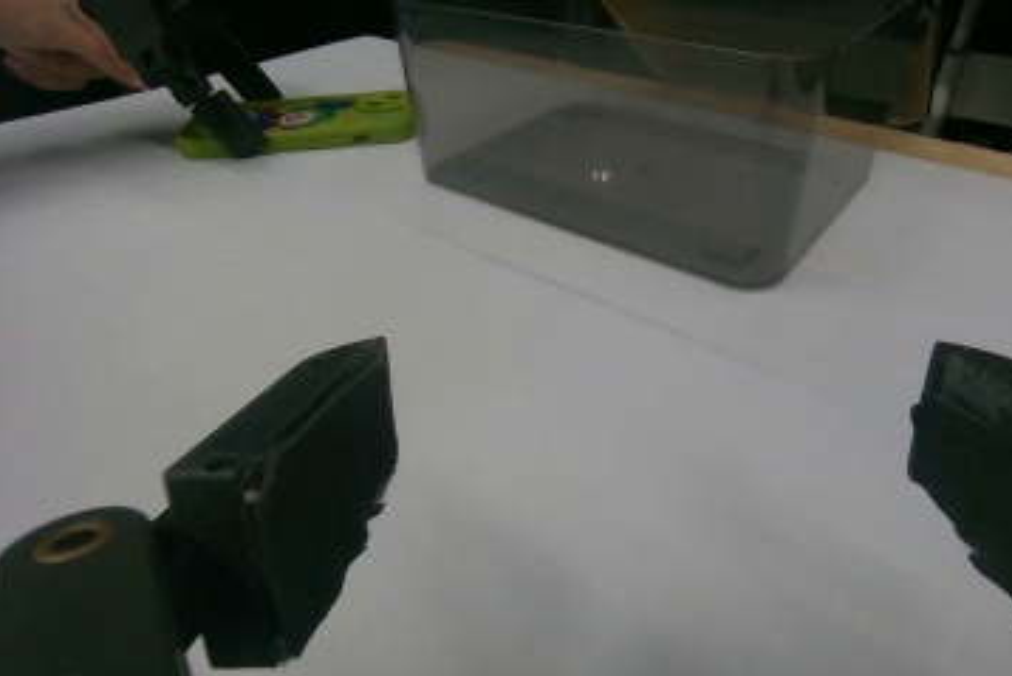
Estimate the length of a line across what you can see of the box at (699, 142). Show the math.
Real size ≈ 22.6 cm
Opposite edges: (419, 142), (855, 142)
Apparent size = 855 - 419 = 436 px
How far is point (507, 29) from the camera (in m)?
0.27
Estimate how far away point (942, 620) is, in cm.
15.8
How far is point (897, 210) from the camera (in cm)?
32.9
